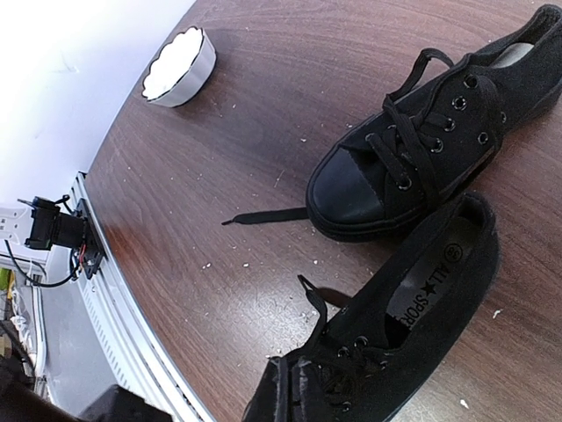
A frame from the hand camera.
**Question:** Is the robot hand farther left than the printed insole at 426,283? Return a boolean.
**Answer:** true

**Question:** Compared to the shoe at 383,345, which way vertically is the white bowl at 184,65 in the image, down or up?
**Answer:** up

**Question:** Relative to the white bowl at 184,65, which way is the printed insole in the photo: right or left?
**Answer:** right

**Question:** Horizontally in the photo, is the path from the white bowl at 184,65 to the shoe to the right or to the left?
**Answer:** right

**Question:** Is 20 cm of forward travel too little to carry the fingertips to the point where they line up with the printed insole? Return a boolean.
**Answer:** false

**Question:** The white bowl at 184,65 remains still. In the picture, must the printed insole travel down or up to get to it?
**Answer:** up

